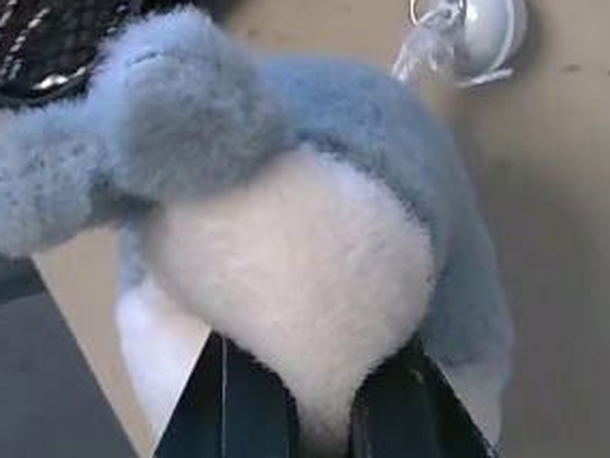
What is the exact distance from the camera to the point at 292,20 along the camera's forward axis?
195 mm

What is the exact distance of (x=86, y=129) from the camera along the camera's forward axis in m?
0.09

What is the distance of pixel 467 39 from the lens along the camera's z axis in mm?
176

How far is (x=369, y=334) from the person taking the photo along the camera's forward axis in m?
0.10

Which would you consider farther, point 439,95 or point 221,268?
point 439,95

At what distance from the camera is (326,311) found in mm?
95

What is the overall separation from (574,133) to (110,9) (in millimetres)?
105

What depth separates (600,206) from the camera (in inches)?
6.81

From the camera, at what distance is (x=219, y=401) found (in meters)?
0.10

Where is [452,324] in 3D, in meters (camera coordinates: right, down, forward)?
(0.020, 0.013, 0.118)

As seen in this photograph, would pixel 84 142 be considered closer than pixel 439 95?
Yes

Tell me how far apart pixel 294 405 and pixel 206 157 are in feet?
0.10

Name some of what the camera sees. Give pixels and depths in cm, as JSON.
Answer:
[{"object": "grey-and-white plush toy", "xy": [270, 217], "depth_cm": 9.1}]

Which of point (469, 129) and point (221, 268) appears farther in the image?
point (469, 129)

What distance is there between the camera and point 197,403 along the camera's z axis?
9.7 centimetres

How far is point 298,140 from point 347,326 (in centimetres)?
2.2

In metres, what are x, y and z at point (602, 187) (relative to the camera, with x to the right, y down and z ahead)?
(0.059, -0.008, 0.173)

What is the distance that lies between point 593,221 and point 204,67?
11.2cm
